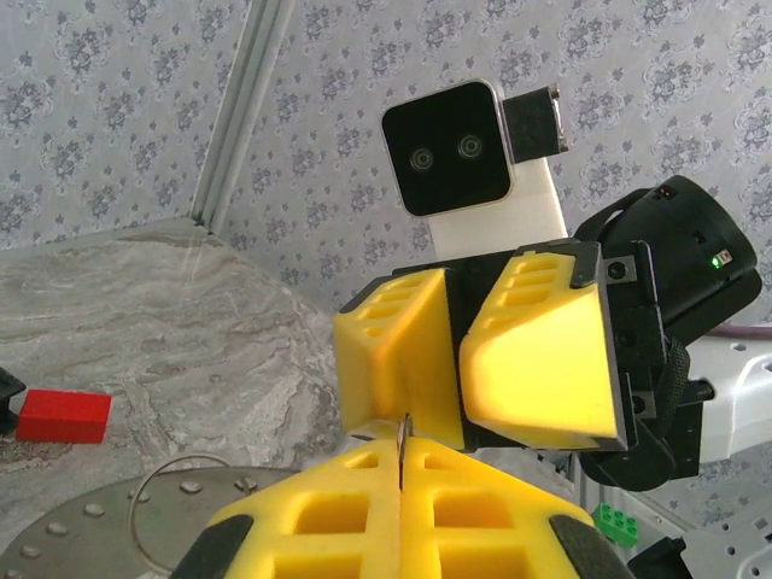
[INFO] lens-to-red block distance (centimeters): 37
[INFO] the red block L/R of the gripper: left
